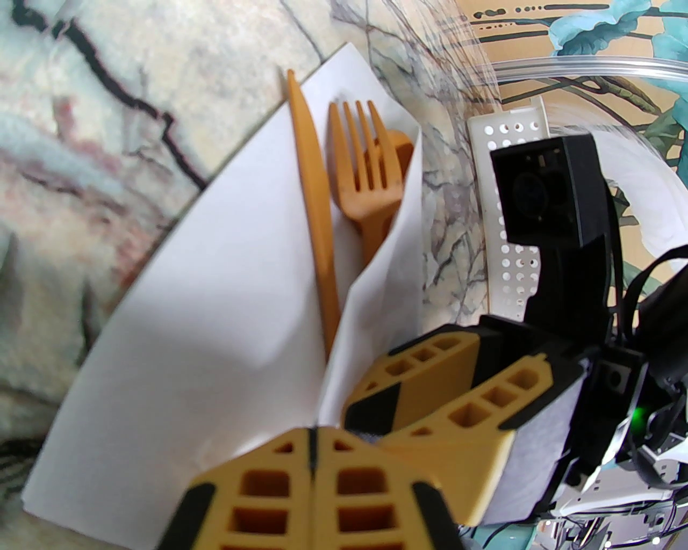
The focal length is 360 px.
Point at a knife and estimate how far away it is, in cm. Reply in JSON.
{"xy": [315, 214], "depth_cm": 11.4}
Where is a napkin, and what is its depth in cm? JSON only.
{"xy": [225, 300], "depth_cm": 9.1}
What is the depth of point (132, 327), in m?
0.071
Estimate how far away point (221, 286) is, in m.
0.090
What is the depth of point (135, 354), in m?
0.071
